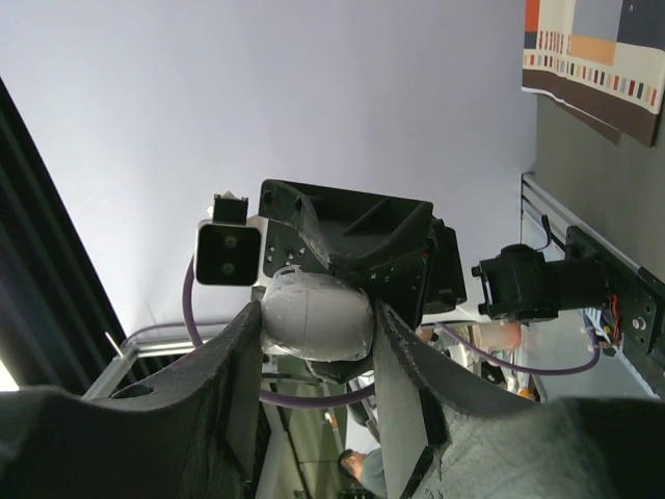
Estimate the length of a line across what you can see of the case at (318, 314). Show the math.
Real size ≈ 3.1 cm
Edges: (307, 360), (328, 275)
Size in the image = √((328 − 307)² + (360 − 275)²) = 88 px
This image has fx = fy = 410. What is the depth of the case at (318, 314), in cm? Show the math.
Depth = focal length × real size / size in the image = 410 × 3.1 / 88 = 14.4 cm
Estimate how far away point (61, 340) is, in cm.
199.7
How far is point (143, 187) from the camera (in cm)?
81.4
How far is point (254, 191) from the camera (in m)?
0.80
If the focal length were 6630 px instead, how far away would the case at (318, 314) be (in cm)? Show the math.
Depth = focal length × real size / size in the image = 6630 × 3.1 / 88 = 233.6 cm
